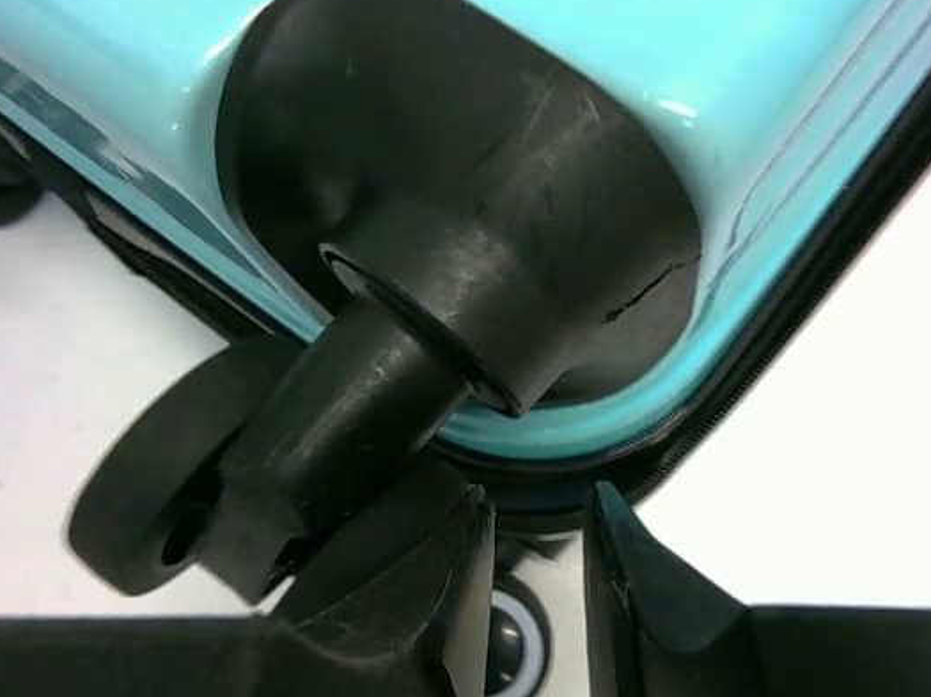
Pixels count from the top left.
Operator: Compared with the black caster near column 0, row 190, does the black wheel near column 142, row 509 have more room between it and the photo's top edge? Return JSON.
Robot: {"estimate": "yes"}
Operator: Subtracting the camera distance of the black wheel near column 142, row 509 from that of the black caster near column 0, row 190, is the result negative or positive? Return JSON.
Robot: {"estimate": "positive"}
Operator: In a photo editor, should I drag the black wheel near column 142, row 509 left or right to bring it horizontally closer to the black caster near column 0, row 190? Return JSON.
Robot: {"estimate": "left"}
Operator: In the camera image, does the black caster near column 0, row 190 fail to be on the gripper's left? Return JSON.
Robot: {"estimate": "no"}
